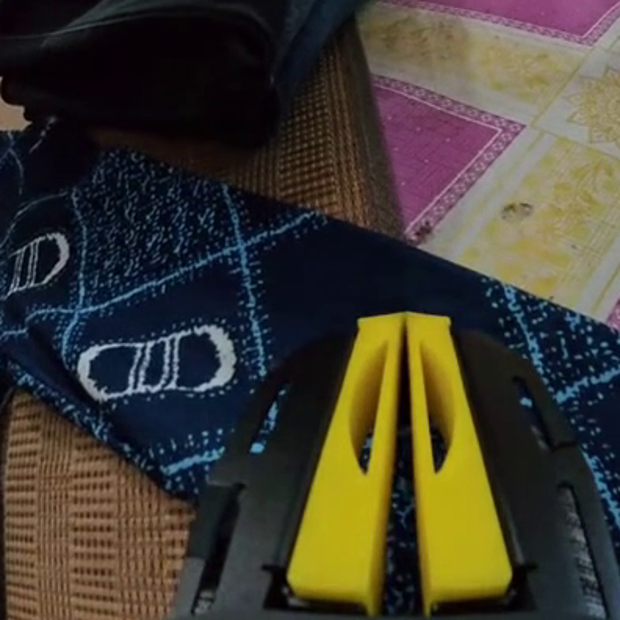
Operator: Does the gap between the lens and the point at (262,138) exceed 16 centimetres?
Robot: yes
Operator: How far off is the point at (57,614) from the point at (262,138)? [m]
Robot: 0.286
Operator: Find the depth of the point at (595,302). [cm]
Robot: 16.3
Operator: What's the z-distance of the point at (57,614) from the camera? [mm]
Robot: 180
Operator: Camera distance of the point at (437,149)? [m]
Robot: 0.228
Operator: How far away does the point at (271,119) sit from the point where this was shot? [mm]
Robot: 244
